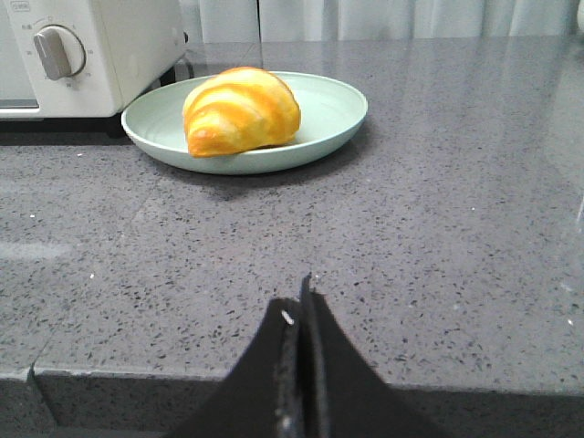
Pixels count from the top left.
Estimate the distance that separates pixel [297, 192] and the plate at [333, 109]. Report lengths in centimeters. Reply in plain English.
distance from pixel [297, 192] to the plate at [333, 109] is roughly 13.1 cm
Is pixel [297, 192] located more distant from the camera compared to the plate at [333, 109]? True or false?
false
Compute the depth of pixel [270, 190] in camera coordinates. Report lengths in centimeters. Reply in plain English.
Pixel [270, 190] sits 30.4 cm from the camera.
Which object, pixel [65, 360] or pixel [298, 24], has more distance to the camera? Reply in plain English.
Between pixel [65, 360] and pixel [298, 24], the more distant from the lens is pixel [298, 24].
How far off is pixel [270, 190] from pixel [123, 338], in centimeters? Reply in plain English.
Pixel [123, 338] and pixel [270, 190] are 14.1 cm apart.
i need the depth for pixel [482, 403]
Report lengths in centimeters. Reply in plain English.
The depth of pixel [482, 403] is 17.1 cm.
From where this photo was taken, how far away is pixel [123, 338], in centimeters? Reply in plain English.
Looking through the camera, pixel [123, 338] is about 19.6 cm away.
